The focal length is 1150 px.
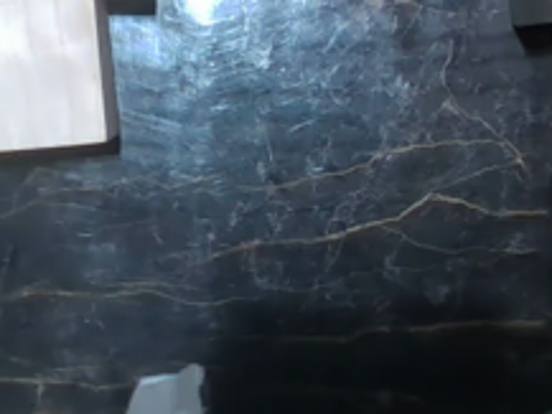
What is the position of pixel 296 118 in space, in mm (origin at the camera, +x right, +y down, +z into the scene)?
(8, -33, 425)

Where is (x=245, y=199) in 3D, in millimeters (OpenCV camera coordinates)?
(-11, -3, 427)

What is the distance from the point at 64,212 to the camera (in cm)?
42.5

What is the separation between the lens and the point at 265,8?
1.378ft

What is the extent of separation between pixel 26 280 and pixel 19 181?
3.7 cm

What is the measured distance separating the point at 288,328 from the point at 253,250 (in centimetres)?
3.2

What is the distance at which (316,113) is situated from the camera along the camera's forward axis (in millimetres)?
425

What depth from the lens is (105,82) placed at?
0.386m

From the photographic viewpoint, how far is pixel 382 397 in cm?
43.7

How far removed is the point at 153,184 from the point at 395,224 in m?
0.091

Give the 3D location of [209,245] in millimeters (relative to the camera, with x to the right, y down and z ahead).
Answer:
(-25, 14, 428)

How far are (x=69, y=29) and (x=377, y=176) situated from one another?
129 millimetres

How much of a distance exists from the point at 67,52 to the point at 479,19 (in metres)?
0.154

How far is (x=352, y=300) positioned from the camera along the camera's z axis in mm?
433

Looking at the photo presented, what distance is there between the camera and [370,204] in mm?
429

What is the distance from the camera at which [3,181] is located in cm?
42.2

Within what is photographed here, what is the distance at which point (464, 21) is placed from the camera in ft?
1.390

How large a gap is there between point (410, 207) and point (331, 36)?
70 mm
